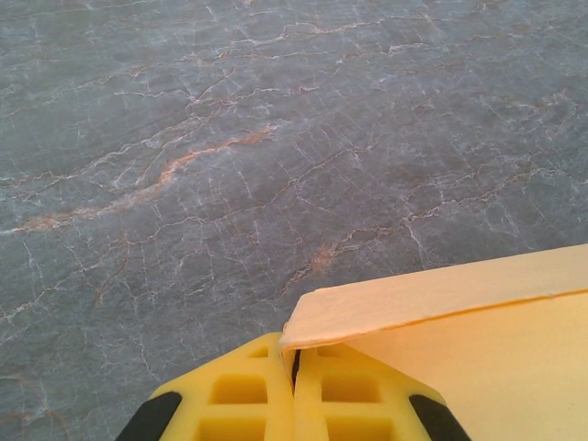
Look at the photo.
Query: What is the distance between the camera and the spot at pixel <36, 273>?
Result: 7.8 inches.
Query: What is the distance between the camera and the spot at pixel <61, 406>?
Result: 6.7 inches.
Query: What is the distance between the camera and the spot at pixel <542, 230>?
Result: 9.3 inches.
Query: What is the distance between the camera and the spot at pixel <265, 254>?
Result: 8.4 inches.
